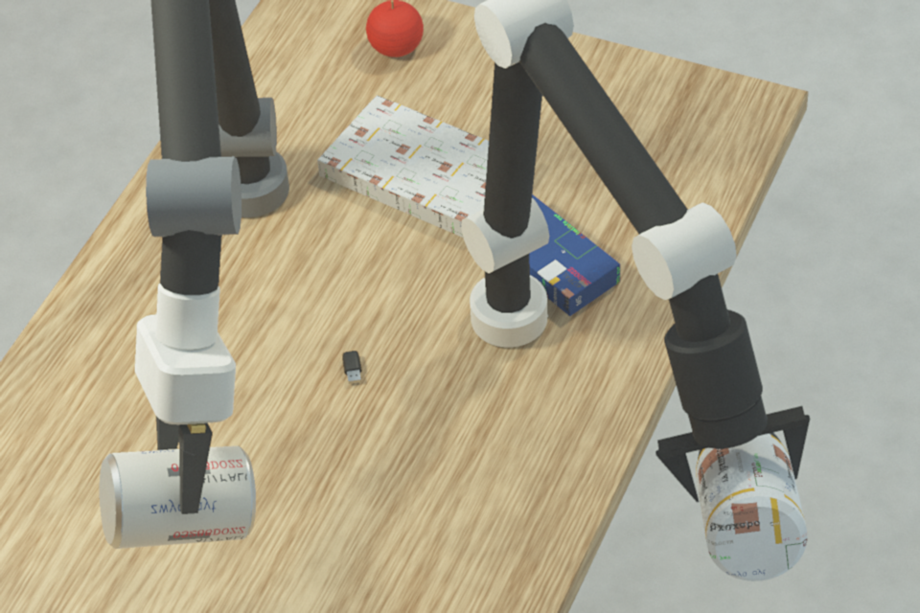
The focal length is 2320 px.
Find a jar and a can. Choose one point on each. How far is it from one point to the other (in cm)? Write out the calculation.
Jar: at (751, 509), depth ≈ 183.9 cm
Can: at (155, 499), depth ≈ 177.3 cm
Difference across the image ≈ 46.4 cm
Depth difference = 183.9 - 177.3 = 6.6 cm
Total distance = sqrt(difference across the image^2 + depth difference^2) = sqrt(46.4^2 + 6.6^2) = 46.9 cm
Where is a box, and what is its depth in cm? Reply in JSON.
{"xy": [410, 164], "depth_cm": 233.0}
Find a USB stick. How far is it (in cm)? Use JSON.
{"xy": [352, 366], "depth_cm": 217.7}
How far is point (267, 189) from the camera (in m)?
2.30
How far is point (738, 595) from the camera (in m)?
3.10
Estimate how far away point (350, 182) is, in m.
2.34
